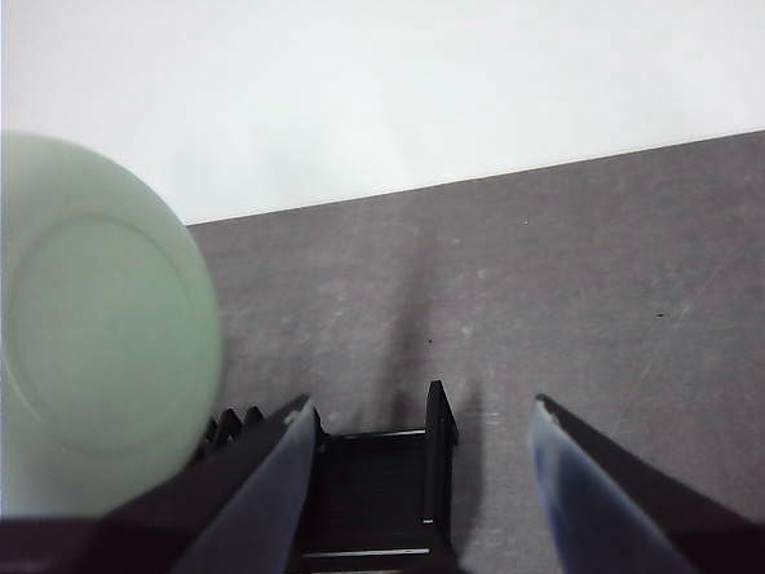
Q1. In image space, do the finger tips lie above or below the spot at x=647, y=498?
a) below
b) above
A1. b

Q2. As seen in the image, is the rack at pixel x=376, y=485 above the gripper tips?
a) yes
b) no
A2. b

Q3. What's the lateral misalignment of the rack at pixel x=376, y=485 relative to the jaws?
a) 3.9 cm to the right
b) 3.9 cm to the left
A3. b

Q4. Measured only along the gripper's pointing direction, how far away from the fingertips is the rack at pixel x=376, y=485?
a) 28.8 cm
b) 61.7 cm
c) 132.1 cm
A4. a

